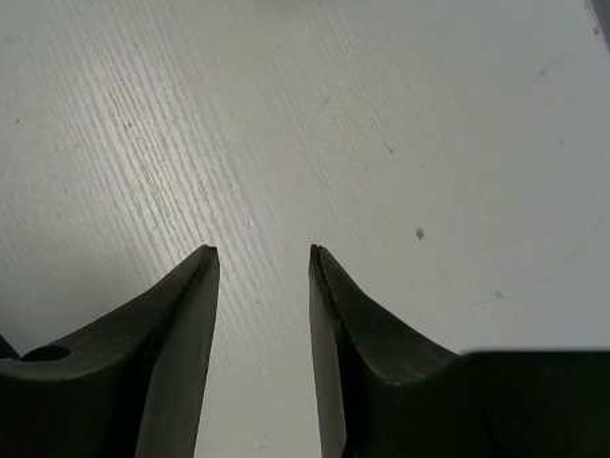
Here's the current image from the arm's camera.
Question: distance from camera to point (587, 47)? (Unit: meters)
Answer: 0.405 m

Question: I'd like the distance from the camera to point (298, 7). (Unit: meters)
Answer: 0.312 m

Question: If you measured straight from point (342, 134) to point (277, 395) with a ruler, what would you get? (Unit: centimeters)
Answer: 15.5 cm

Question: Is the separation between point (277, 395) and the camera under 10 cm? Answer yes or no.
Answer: No

